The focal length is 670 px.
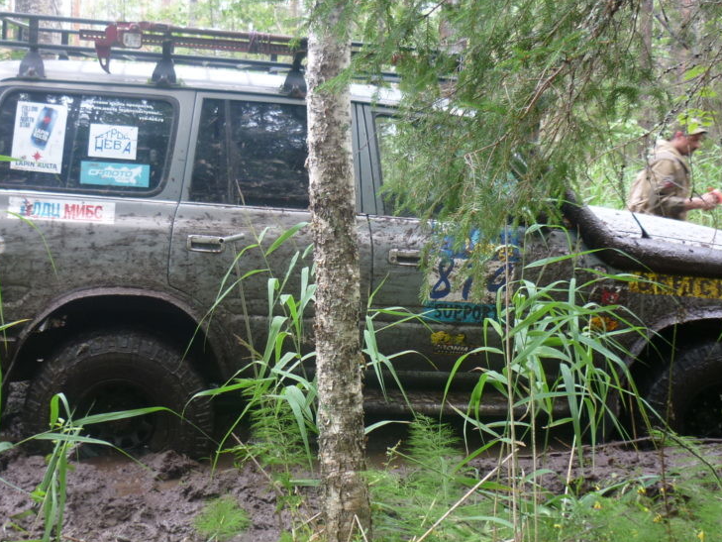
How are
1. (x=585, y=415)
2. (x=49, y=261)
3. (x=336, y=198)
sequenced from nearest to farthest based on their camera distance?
(x=336, y=198) → (x=49, y=261) → (x=585, y=415)

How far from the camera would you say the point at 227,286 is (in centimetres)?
325

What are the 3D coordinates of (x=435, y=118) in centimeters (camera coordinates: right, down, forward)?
(25, -51, 226)

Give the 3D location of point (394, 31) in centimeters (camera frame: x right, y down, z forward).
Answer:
(10, -74, 207)

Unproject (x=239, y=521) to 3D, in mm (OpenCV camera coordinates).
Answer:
(-436, 888, 2412)

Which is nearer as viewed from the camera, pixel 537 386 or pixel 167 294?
pixel 537 386

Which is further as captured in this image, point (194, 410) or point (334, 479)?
point (194, 410)

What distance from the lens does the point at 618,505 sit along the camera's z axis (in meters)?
2.34

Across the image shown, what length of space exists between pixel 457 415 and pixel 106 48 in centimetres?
270

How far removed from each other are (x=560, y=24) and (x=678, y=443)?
1.63 m

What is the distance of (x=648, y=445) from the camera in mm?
3622

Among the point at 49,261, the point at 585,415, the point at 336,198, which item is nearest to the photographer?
the point at 336,198

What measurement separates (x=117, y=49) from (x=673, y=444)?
10.9 feet

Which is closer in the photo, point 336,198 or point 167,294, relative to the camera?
point 336,198

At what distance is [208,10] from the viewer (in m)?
16.9

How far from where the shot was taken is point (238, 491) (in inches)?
117

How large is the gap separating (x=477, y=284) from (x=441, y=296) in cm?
129

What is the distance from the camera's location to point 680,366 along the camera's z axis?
3.53 meters

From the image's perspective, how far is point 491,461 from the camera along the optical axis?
120 inches

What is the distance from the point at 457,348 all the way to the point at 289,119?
1460 mm

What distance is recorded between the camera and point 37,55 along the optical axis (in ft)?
10.6

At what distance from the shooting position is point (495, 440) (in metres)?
2.10

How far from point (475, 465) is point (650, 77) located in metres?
1.76
